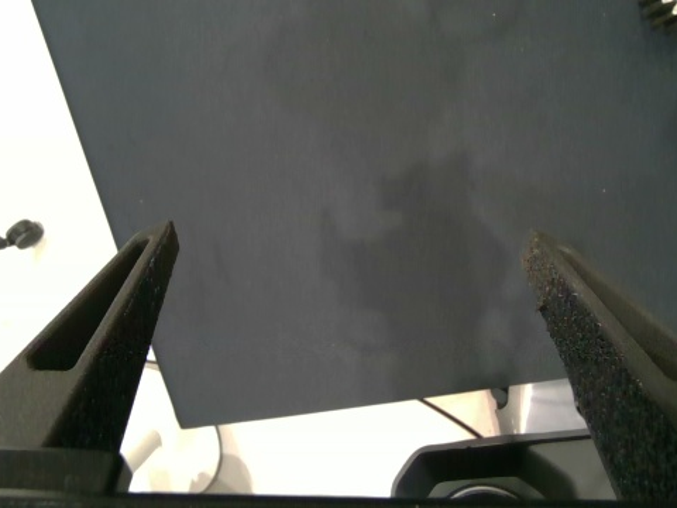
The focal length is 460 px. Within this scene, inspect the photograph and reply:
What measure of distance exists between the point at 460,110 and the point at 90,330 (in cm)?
28.3

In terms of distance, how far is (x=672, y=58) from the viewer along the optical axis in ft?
0.939

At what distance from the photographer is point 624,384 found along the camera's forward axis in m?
0.085

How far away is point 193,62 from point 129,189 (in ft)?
0.375

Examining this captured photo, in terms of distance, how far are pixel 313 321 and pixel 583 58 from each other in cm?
25.6

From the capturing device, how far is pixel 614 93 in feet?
0.969

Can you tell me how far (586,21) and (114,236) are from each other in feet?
1.233

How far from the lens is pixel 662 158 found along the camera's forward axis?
0.981 feet

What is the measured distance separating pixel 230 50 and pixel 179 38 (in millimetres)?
41

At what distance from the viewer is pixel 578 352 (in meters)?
0.100

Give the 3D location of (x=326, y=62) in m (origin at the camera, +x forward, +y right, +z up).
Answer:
(0.320, -0.009, 0.134)

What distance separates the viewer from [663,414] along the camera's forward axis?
75 mm

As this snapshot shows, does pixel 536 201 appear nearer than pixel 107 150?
Yes

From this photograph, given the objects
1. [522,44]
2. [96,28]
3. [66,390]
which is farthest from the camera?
[96,28]

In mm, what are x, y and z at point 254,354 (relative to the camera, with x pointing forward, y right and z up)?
(378, -71, -84)

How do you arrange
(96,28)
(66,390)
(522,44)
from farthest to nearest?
(96,28)
(522,44)
(66,390)

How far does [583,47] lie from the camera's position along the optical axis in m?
0.292

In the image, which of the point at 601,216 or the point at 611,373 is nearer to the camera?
the point at 611,373

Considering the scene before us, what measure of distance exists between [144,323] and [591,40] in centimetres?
31.4

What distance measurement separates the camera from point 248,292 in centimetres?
36.8

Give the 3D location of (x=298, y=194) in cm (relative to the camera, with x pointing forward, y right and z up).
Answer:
(34.4, -3.1, 4.5)

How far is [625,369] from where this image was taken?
0.276ft

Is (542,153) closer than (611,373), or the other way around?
(611,373)
